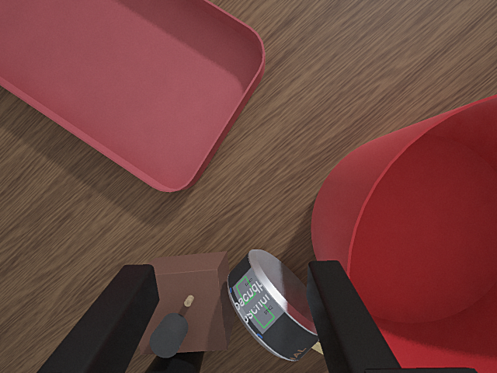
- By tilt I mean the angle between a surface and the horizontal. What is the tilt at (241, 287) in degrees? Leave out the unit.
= 52
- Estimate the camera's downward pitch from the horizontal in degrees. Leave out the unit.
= 85
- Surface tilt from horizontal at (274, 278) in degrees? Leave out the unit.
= 90
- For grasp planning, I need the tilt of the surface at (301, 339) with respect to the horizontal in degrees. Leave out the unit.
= 25
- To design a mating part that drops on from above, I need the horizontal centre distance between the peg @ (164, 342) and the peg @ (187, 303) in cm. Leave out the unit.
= 3
